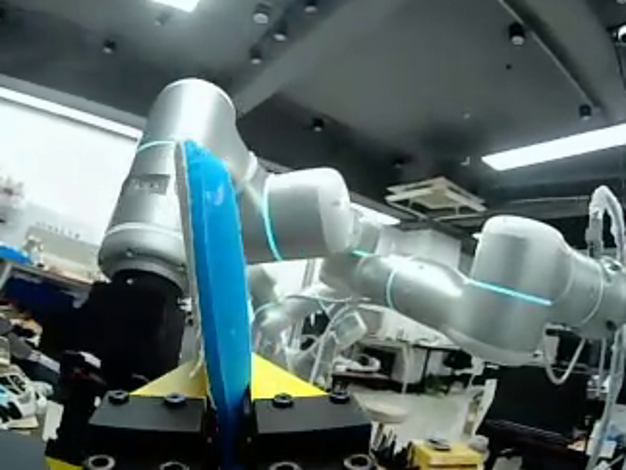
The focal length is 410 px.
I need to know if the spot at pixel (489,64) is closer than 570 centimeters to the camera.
Yes
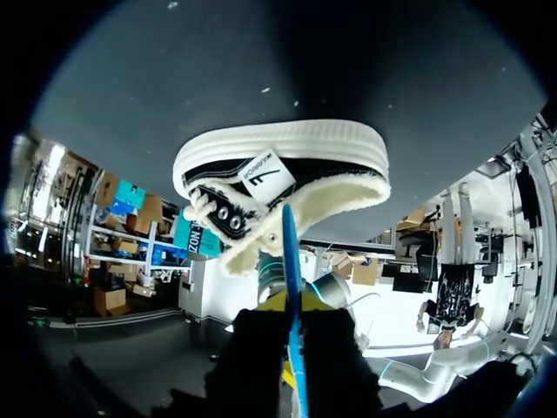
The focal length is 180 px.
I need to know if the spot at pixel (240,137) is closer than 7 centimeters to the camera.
No
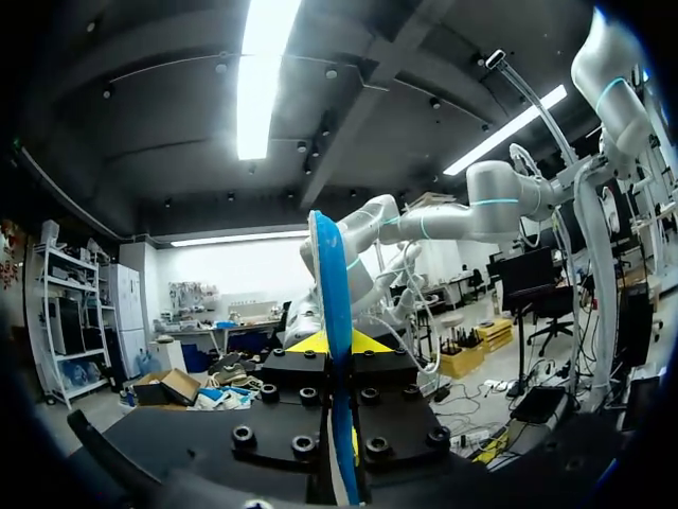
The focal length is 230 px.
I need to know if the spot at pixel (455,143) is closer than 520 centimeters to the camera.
Yes
